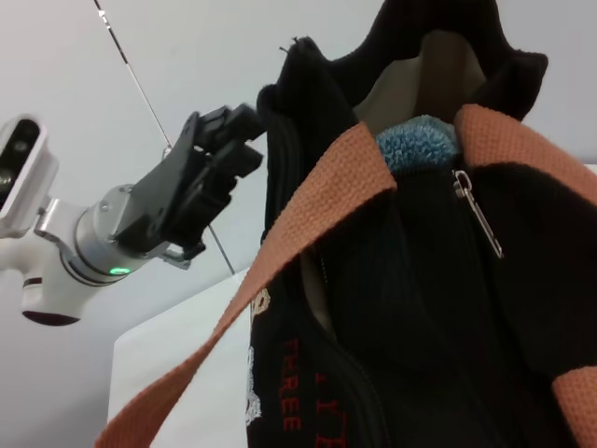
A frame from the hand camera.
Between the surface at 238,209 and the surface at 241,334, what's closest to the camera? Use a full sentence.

Of the surface at 238,209 and the surface at 241,334, the camera is closer to the surface at 241,334.

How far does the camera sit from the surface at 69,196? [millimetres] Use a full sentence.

The surface at 69,196 lies at roughly 779 mm from the camera.

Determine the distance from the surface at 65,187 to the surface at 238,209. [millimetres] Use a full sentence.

The direct distance between the surface at 65,187 and the surface at 238,209 works out to 239 mm.

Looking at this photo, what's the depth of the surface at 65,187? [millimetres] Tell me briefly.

The surface at 65,187 is at a depth of 774 mm.

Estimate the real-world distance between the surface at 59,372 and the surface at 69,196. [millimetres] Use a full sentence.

The distance separating the surface at 59,372 and the surface at 69,196 is roughly 257 mm.

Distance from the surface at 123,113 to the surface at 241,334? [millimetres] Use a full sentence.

The distance from the surface at 241,334 to the surface at 123,113 is 343 mm.

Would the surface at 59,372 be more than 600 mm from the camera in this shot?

yes

